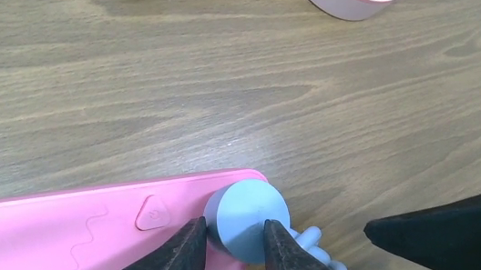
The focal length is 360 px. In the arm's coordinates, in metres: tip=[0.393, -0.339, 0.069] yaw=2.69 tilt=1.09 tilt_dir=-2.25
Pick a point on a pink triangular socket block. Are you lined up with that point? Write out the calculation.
Pink triangular socket block: pixel (50, 245)
Where the gripper would land if lowered vertically: (234, 226)
Gap right in the image: about -0.069 m
Gap up in the image: about -0.007 m
Image right, in the arm's axes = (cos(yaw), sin(yaw)) = (cos(2.69), sin(2.69)) = (-0.900, 0.436)
Image up, in the arm's axes = (-sin(yaw), cos(yaw)) = (-0.436, -0.900)
Move = gap right * image right + gap up * image up = -0.069 * (-0.900, 0.436) + (-0.007) * (-0.436, -0.900) = (0.065, -0.024) m
New position = tip + move = (0.393, -0.339) + (0.065, -0.024) = (0.458, -0.363) m
Length of the move = sqrt(0.065^2 + (-0.024)^2) = 0.069 m
Lined up (within 0.02 m)? 0.069 >= 0.02, so no
